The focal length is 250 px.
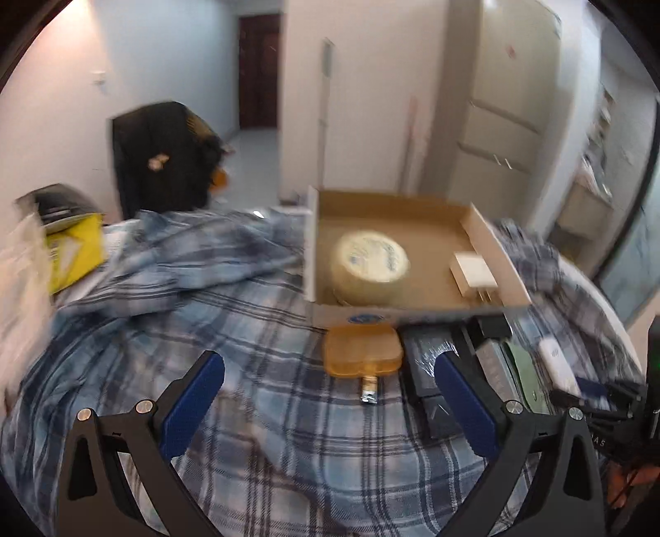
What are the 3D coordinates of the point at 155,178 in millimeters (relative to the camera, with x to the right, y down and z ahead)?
(-895, -517, 1003)

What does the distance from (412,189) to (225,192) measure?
1502 millimetres

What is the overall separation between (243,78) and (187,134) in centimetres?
314.6

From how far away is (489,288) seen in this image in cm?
25.4

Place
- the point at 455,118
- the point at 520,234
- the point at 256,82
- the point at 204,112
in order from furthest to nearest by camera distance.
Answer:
1. the point at 256,82
2. the point at 204,112
3. the point at 455,118
4. the point at 520,234

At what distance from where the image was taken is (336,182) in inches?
63.63

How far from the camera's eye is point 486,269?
268 millimetres

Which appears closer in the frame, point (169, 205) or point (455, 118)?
point (455, 118)

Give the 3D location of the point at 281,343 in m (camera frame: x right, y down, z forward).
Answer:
(-0.042, 0.055, 0.212)

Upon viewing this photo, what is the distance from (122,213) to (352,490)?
1.64 m

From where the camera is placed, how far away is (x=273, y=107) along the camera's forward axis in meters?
3.27

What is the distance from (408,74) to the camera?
1084 mm

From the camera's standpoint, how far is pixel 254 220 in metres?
0.32

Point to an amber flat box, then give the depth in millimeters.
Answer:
(362, 351), 189 millimeters

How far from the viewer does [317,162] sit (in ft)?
5.00

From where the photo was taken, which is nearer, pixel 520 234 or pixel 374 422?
pixel 374 422

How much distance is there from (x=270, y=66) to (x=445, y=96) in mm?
3198

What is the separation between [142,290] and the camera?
18.5 cm
